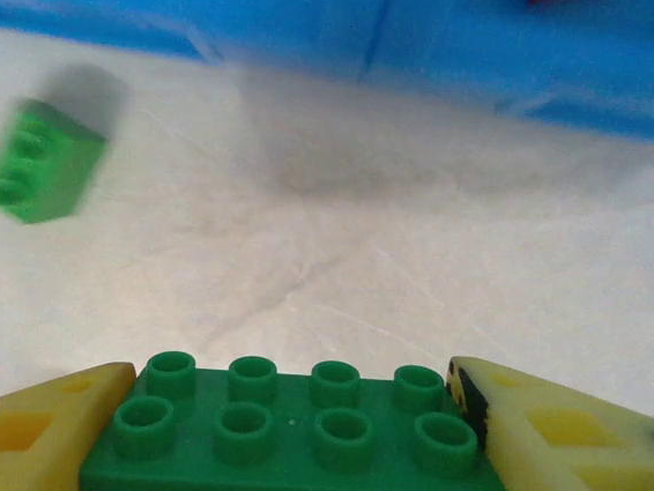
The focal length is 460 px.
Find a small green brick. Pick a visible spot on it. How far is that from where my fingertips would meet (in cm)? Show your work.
Where the fingertips would meet: at (286, 386), depth ~ 9.3 cm
Small green brick: at (41, 162), depth ~ 13.8 cm
Ahead = object depth - fingertip depth = 13.8 - 9.3 = 4.5 cm
Right of the fingertips ~ -7.4 cm
Down from the fingertips ~ -5.1 cm
Total distance = sqrt(ahead**2 + right**2 + down**2) = sqrt(4.5**2 + (-7.4)**2 + (-5.1)**2) = 10.1 cm
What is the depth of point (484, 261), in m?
0.159
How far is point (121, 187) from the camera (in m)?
0.166
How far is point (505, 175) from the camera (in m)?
0.155
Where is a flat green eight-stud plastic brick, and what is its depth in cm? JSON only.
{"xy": [284, 428], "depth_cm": 7.0}
